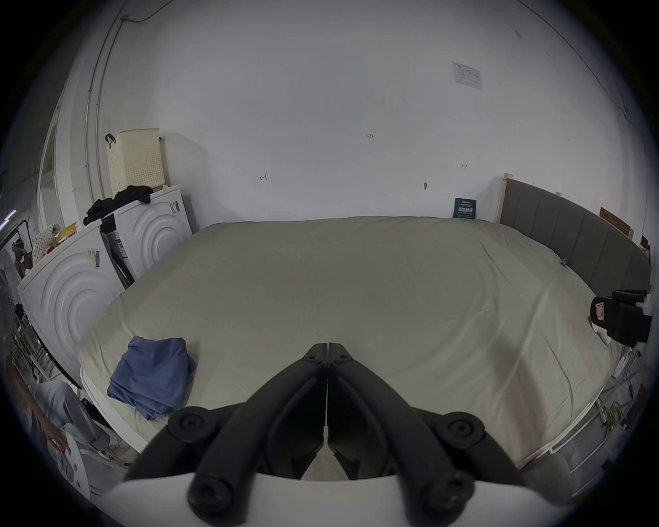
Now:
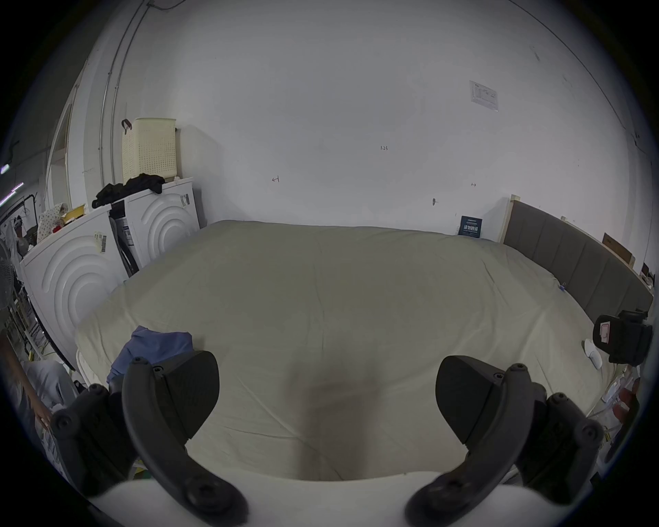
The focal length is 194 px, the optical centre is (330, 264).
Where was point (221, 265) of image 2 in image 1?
[214, 268]
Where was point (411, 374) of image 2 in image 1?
[413, 364]
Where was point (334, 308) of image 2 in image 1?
[328, 301]
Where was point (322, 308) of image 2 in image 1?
[316, 302]
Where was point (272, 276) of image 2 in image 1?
[265, 273]
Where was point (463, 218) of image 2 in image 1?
[457, 200]
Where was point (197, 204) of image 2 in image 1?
[187, 210]
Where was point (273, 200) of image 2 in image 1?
[262, 199]
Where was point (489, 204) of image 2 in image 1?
[482, 184]
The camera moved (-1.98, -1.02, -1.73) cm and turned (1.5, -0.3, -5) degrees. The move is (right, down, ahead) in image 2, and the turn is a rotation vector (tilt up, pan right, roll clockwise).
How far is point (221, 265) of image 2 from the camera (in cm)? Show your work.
Same point in image 1: (214, 268)
Lens distortion: too large to triangulate
Estimated depth ≈ 66.0 cm
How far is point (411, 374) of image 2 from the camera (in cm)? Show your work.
Same point in image 1: (413, 364)
Lens distortion: too large to triangulate
Estimated depth ≈ 31.4 cm
